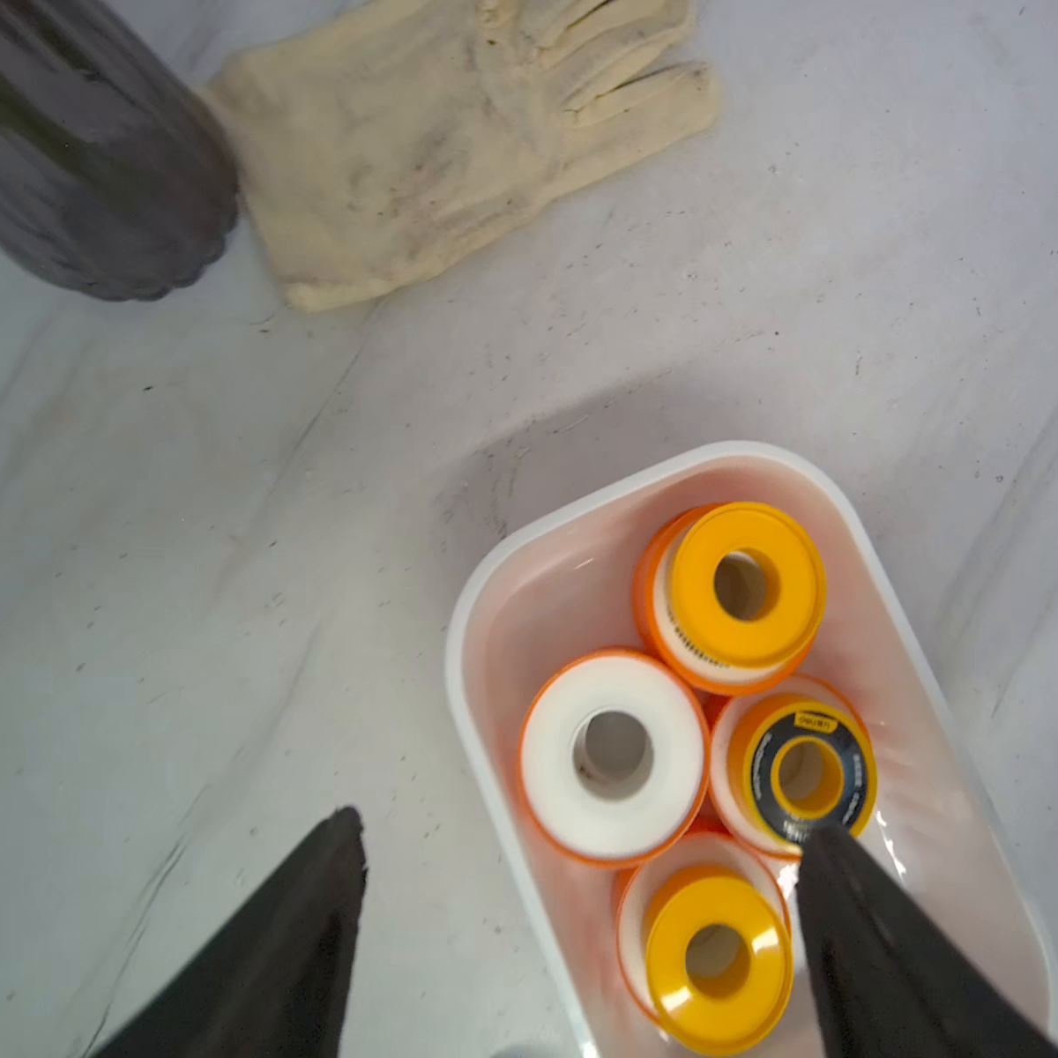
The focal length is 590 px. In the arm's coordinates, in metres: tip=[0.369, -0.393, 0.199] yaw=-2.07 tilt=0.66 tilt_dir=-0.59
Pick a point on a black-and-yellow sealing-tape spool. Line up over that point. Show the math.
Black-and-yellow sealing-tape spool: pixel (801, 758)
Spot straight below the gripper: (578, 736)
Offset right in the image ≈ 0.092 m
Offset up in the image ≈ -0.012 m
Image right, in the arm's axes = (cos(yaw), sin(yaw)) = (cos(-2.07), sin(-2.07)) = (-0.479, -0.878)
Image up, in the arm's axes = (-sin(yaw), cos(yaw)) = (0.878, -0.479)
Move = offset right · image right + offset up · image up = 0.092 · (-0.479, -0.878) + (-0.012) · (0.878, -0.479) = (-0.055, -0.075) m
Target = tip + move = (0.369, -0.393) + (-0.055, -0.075) = (0.314, -0.468) m
Length of the move = √((-0.055)² + (-0.075)²) = 0.093 m
Lined up before moving (within 0.02 m)? 0.093 ≥ 0.02, so no
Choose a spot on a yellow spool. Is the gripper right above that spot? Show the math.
Yellow spool: pixel (748, 578)
Spot straight below the gripper: (578, 736)
Offset right in the image ≈ 0.067 m
Offset up in the image ≈ 0.055 m
Image right, in the arm's axes = (cos(yaw), sin(yaw)) = (cos(-2.07), sin(-2.07)) = (-0.479, -0.878)
Image up, in the arm's axes = (-sin(yaw), cos(yaw)) = (0.878, -0.479)
Move = offset right · image right + offset up · image up = 0.067 · (-0.479, -0.878) + 0.055 · (0.878, -0.479) = (0.016, -0.085) m
Target = tip + move = (0.369, -0.393) + (0.016, -0.085) = (0.385, -0.478) m
Length of the move = √(0.016² + (-0.085)²) = 0.086 m
Lined up (within 0.02 m)? 0.086 ≥ 0.02, so no
